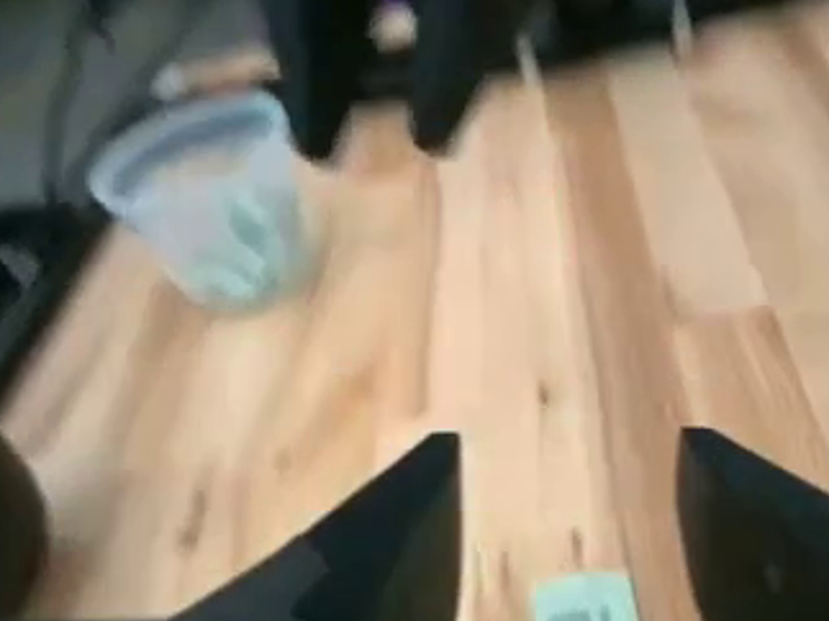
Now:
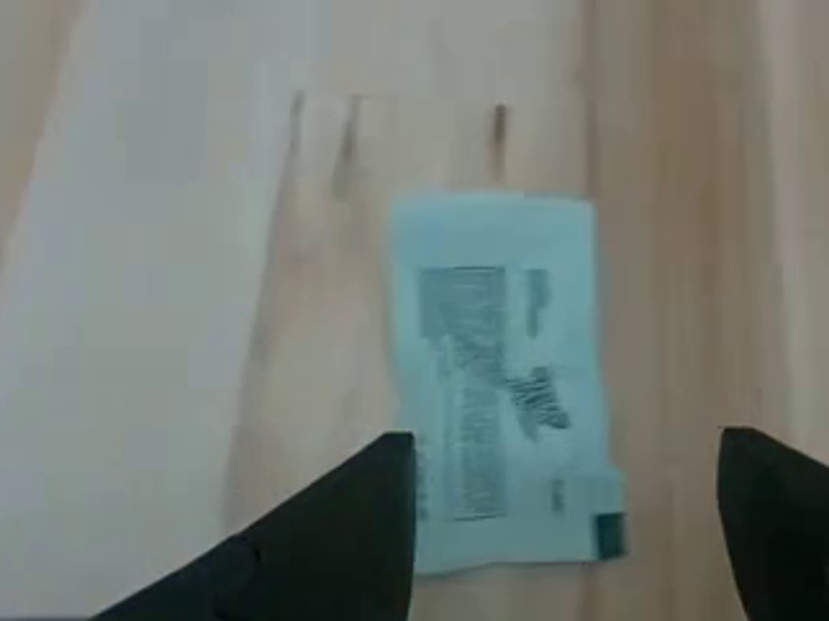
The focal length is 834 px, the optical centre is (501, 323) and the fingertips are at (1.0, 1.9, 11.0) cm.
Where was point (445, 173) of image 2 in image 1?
[554, 567]
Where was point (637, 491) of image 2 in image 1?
out of view
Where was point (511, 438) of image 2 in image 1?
out of view
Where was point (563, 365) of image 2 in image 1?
out of view
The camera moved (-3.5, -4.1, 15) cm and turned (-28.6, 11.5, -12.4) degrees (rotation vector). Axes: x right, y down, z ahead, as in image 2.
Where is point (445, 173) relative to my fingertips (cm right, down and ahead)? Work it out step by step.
Same point in image 1: (554, 567)
Lens distortion: small
With the camera's turn undone = (554, 567) rotated by (28.6, -11.5, 12.4) degrees = (376, 130)
Parallax in x = 376 - 445 = -69 px
Pixels from centre = 376 - 501 = -125 px
Depth = (focal length * move right - pixels from centre * move ahead) / parallax = (834 * (-3.5) - (-125) * 15) / (-69) = (-2919 - (-1875)) / (-69) = -1044 / (-69) = 15.1 cm
Right of the camera = (x - centre x) * depth / focal length = (445 - 501) * 15.1 / 834 = -1.0 cm
Down from the camera = (y - centre y) * depth / focal length = (173 - 323) * 15.1 / 834 = -2.7 cm
Offset = (right, down, depth) - fingertips = (-1.0, -2.7, 15.1) - (1.0, 1.9, 11.0) = (-2.0, -4.6, 4.1) cm
Between the fingers? no
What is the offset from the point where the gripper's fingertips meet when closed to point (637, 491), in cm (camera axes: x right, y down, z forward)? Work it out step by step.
Same point in image 1: out of view, so can't triangulate
Depth: about 12.7 cm
Right of the camera = (x - centre x) * depth / focal length = (637 - 501) * 12.7 / 834 = 2.1 cm
Down from the camera = (y - centre y) * depth / focal length = (491 - 323) * 12.7 / 834 = 2.6 cm
Offset = (right, down, depth) - fingertips = (2.1, 2.6, 12.7) - (1.0, 1.9, 11.0) = (1.1, 0.7, 1.7) cm
Between the fingers? maybe
